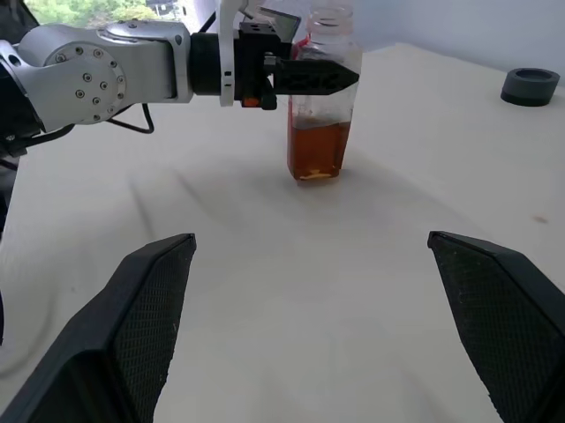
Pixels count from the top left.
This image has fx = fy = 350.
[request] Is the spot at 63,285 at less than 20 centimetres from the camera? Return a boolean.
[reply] False
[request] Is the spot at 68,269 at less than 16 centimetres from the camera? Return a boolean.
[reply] False
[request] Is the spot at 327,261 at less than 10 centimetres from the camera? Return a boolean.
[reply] False
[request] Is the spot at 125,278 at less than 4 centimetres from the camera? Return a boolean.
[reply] False
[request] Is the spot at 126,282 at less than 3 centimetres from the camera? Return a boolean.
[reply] False
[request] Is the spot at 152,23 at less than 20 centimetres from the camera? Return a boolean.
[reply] False
